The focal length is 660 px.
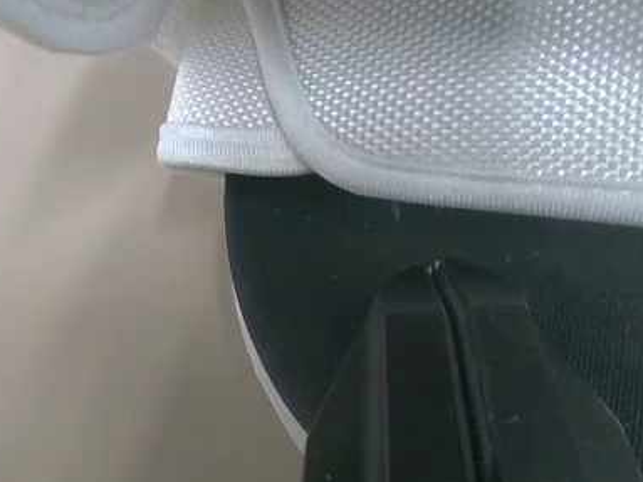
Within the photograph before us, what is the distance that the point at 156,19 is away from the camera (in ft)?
0.371

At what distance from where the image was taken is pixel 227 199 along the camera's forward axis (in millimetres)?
122

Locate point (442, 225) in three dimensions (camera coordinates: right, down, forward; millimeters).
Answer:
(18, -2, 97)

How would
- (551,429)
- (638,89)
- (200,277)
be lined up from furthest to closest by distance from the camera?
(200,277) → (638,89) → (551,429)

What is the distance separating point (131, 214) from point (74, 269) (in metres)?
0.017

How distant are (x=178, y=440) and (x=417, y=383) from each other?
0.066 meters

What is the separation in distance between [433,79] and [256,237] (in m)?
0.040

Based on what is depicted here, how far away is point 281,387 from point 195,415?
0.086ft

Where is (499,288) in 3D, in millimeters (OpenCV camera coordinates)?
(21, 6, 76)

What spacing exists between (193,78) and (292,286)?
0.121 ft

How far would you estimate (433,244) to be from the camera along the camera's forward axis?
0.097m

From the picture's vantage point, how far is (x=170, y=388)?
0.121 m

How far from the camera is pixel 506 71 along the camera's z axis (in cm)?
9.2

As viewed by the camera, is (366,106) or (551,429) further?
(366,106)

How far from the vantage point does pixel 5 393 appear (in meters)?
0.133

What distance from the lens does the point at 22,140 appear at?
162mm

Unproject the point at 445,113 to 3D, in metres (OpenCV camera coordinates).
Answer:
(0.018, -0.018, 0.094)

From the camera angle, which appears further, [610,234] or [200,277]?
[200,277]

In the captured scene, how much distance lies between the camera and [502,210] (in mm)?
92

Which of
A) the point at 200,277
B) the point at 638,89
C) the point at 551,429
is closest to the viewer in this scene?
the point at 551,429

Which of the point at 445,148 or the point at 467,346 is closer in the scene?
the point at 467,346

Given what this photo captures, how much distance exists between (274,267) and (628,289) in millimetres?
57

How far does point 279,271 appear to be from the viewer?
4.44 inches
